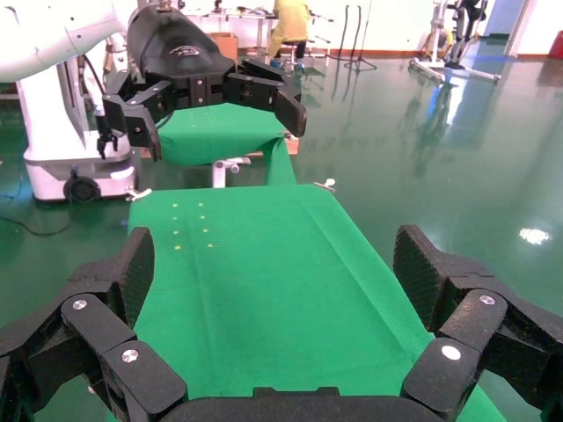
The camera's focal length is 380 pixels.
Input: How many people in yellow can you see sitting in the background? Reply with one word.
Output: One
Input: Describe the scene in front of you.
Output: Between the black jaws of my gripper is a table covered with a green cloth, with nothing large on it. Another robot arm with a black gripper reaches in from the upper left. Behind it is a room with a shiny dark green floor, where someone in yellow sits near the back and some equipment stands around.
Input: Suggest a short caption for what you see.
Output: Robot grippers over a green-covered table
Input: Compare the green table located at (262, 272) with point (245, 390): which one is closer to the camera?
Output: point (245, 390)
